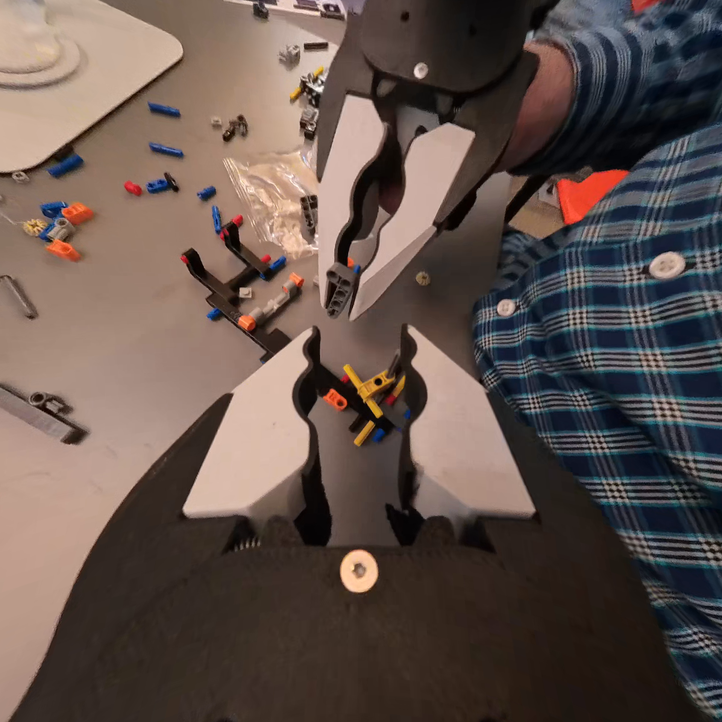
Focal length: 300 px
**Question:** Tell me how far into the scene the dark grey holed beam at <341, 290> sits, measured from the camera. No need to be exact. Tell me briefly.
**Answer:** Maybe 16 cm.

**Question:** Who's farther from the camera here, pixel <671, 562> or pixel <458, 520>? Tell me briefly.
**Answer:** Pixel <671, 562>, by depth.

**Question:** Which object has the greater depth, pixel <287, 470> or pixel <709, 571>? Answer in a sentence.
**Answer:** Pixel <709, 571> is the more distant one.

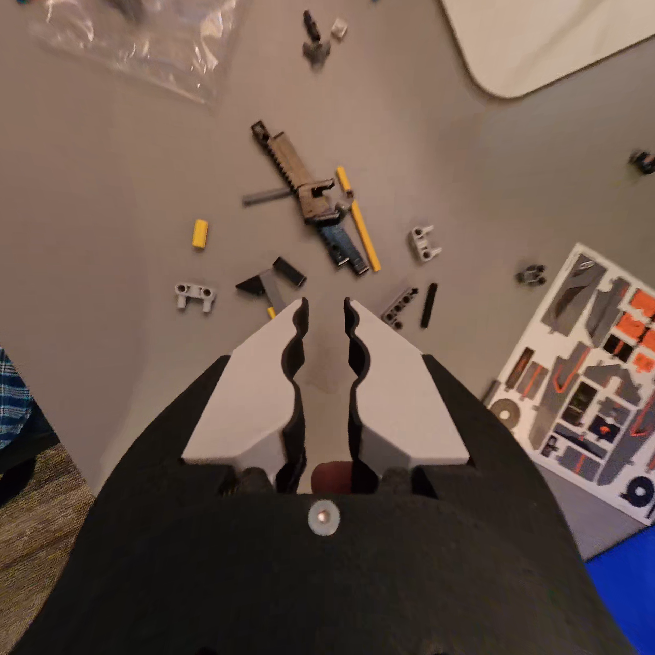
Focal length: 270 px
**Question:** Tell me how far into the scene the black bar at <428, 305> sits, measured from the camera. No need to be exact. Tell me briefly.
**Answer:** Maybe 19 cm.

